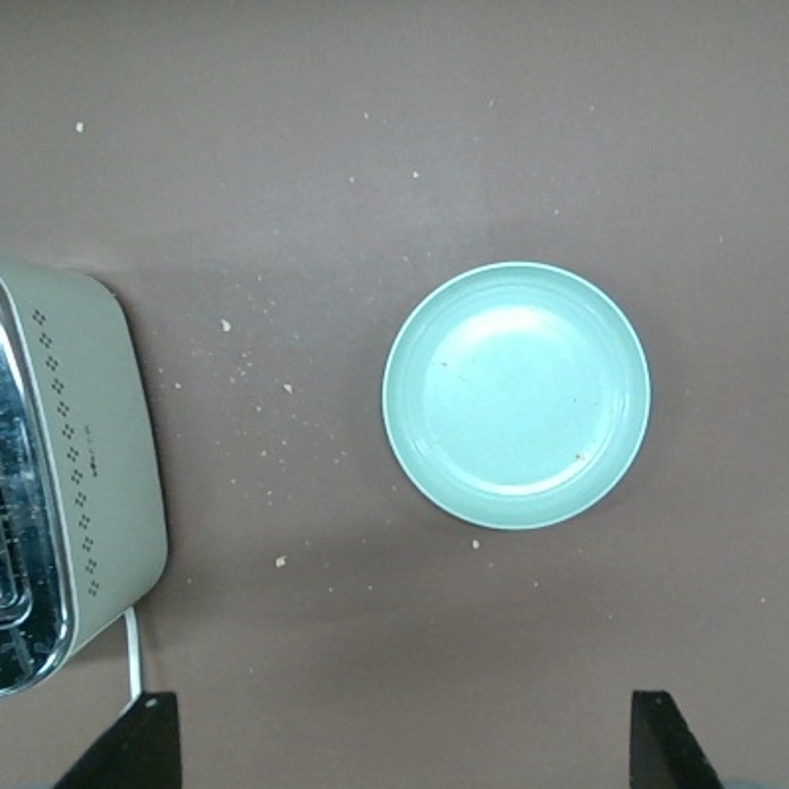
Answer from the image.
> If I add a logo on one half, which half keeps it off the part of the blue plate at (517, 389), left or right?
left
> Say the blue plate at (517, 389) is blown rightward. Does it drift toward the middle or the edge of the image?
the edge
